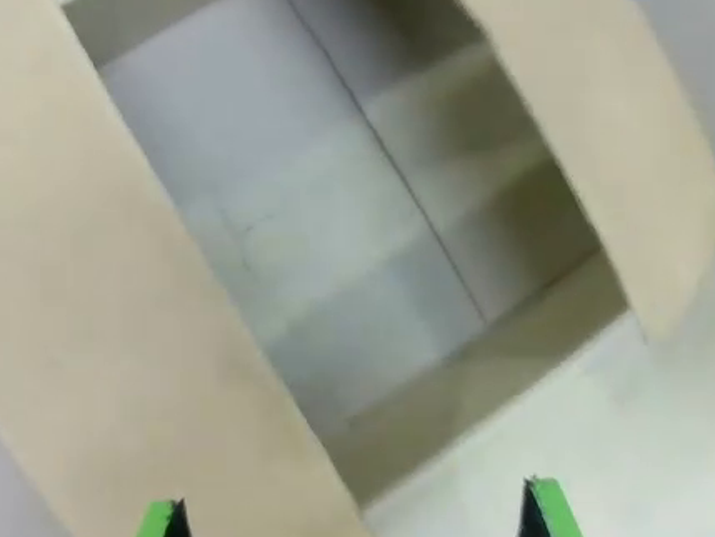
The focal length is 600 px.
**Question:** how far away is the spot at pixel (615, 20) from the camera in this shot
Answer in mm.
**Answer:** About 259 mm.

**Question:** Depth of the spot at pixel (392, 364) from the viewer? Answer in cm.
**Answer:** 34.9 cm, roughly.

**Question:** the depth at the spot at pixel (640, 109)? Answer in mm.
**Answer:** 254 mm from the camera.

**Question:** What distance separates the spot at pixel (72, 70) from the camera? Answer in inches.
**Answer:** Close to 6.3 in.

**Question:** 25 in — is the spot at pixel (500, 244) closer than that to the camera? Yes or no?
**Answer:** yes

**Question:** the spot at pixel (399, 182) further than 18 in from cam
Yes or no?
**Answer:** no

